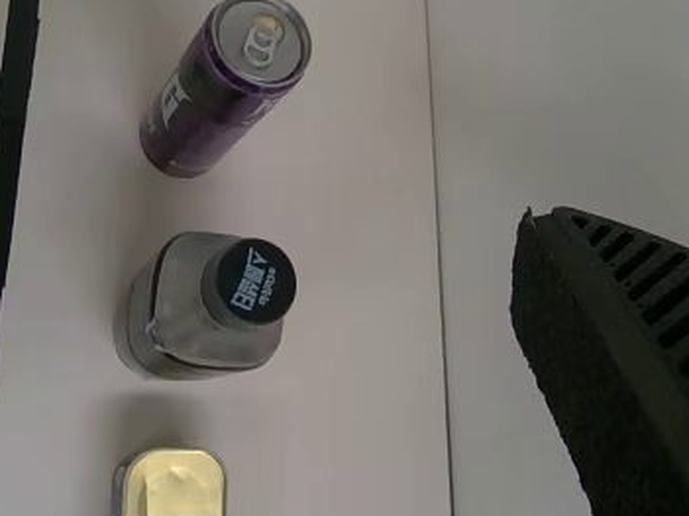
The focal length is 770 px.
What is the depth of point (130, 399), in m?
0.459
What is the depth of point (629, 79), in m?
0.437
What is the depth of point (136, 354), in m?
0.412
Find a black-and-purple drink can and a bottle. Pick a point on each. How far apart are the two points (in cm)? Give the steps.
Black-and-purple drink can: at (250, 51), depth ≈ 38.9 cm
Bottle: at (201, 312), depth ≈ 35.0 cm
Gap in the image plane ≈ 12.6 cm
Depth gap = 38.9 - 35.0 = 3.9 cm
Distance = √(gap in the image plane² + depth gap²) = √(12.6² + 3.9²) = 13.2 cm
